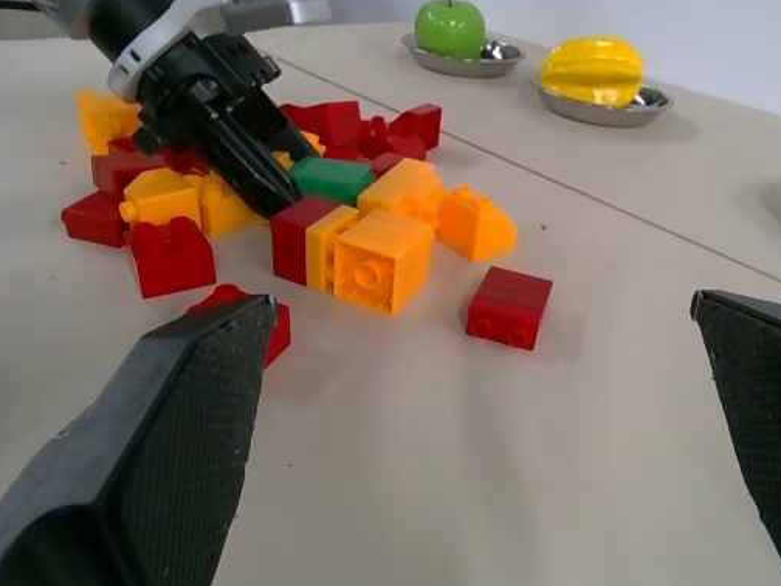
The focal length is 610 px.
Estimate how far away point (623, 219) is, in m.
0.390
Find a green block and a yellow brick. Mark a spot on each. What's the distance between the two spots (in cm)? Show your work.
Green block: at (335, 180), depth ≈ 31.8 cm
Yellow brick: at (383, 255), depth ≈ 26.2 cm
Difference in the image plane ≈ 5.2 cm
Depth difference = 31.8 - 26.2 = 5.6 cm
Total distance = √(difference in the image plane² + depth difference²) = √(5.2² + 5.6²) = 7.6 cm
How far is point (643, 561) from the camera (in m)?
0.181
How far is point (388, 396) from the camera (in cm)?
23.2
